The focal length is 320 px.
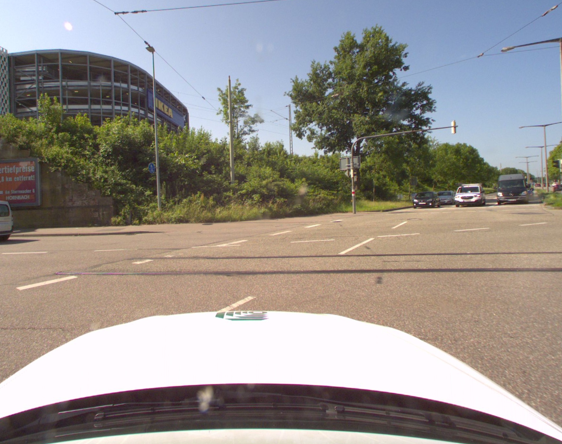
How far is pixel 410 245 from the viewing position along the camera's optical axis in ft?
29.4

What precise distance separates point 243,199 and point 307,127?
74.9 feet

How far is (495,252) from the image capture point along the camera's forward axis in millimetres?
7823

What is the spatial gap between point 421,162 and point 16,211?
163 feet

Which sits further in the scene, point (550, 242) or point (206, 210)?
point (206, 210)

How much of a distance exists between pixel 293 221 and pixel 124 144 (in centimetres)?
1212

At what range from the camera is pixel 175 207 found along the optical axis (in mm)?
18920

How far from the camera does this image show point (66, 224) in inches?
674

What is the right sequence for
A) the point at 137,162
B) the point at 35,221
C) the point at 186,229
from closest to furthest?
1. the point at 186,229
2. the point at 35,221
3. the point at 137,162

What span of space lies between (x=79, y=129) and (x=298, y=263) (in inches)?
843

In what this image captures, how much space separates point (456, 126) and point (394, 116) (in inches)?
734

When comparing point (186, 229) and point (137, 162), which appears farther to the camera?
point (137, 162)

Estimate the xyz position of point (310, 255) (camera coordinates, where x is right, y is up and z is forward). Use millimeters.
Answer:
(642, -769, 7865)

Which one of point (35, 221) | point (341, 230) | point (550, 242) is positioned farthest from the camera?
point (35, 221)

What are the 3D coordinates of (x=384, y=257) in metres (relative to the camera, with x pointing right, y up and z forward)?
(2.18, -0.73, 7.40)

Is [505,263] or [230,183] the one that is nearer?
[505,263]

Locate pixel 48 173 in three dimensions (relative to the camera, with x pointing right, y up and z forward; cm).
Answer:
(-1368, 275, 1680)

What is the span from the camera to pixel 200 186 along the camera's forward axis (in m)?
20.0

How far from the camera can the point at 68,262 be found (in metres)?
7.49

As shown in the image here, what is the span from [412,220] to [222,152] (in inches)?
746

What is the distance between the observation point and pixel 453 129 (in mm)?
23306

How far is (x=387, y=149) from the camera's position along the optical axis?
33.7 m

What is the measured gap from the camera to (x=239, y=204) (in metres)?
20.1
